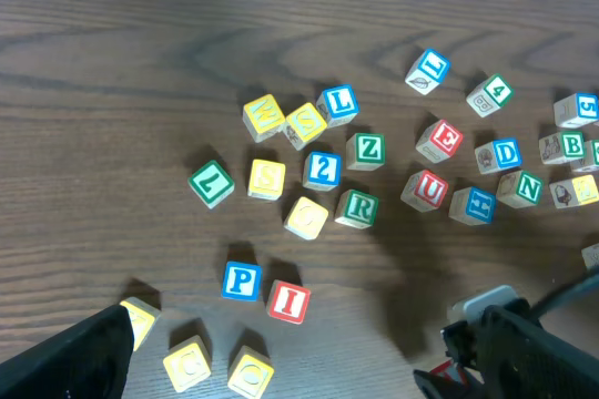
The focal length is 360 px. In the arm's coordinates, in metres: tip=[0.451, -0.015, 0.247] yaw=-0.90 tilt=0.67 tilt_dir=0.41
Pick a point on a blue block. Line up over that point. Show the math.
Blue block: at (243, 273)
Going straight down, the gripper lands at: (245, 286)
Offset right in the picture ≈ -0.003 m
Offset up in the picture ≈ 0.011 m
Picture right, in the arm's axes = (cos(yaw), sin(yaw)) = (cos(-0.90), sin(-0.90)) = (0.622, -0.783)
Picture up, in the arm's axes = (-sin(yaw), cos(yaw)) = (0.783, 0.622)
Move = offset right × picture right + offset up × picture up = -0.003 × (0.622, -0.783) + 0.011 × (0.783, 0.622) = (0.007, 0.009) m
New position = tip + move = (0.451, -0.015) + (0.007, 0.009) = (0.458, -0.006) m
Distance to move = √(0.007² + 0.009²) = 0.011 m
Lined up already (within 0.02 m)? 0.011 < 0.02, so yes
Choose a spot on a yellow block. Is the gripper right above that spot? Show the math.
Yellow block: at (185, 364)
Going straight down, the gripper lands at: (245, 286)
Offset right in the picture ≈ -0.046 m
Offset up in the picture ≈ -0.062 m
Picture right, in the arm's axes = (cos(yaw), sin(yaw)) = (cos(-0.90), sin(-0.90)) = (0.622, -0.783)
Picture up, in the arm's axes = (-sin(yaw), cos(yaw)) = (0.783, 0.622)
Move = offset right × picture right + offset up × picture up = -0.046 × (0.622, -0.783) + (-0.062) × (0.783, 0.622) = (-0.077, -0.003) m
New position = tip + move = (0.451, -0.015) + (-0.077, -0.003) = (0.374, -0.018) m
Distance to move = √((-0.077)² + (-0.003)²) = 0.077 m
Lined up (within 0.02 m)? 0.077 ≥ 0.02, so no
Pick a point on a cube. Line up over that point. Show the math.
Cube: at (427, 72)
Going straight down, the gripper lands at: (245, 286)
Offset right in the picture ≈ 0.181 m
Offset up in the picture ≈ 0.220 m
Picture right, in the arm's axes = (cos(yaw), sin(yaw)) = (cos(-0.90), sin(-0.90)) = (0.622, -0.783)
Picture up, in the arm's axes = (-sin(yaw), cos(yaw)) = (0.783, 0.622)
Move = offset right × picture right + offset up × picture up = 0.181 × (0.622, -0.783) + 0.220 × (0.783, 0.622) = (0.285, -0.005) m
New position = tip + move = (0.451, -0.015) + (0.285, -0.005) = (0.736, -0.020) m
Distance to move = √(0.285² + (-0.005)²) = 0.285 m
Lined up already (within 0.02 m)? 0.285 ≥ 0.02, so no
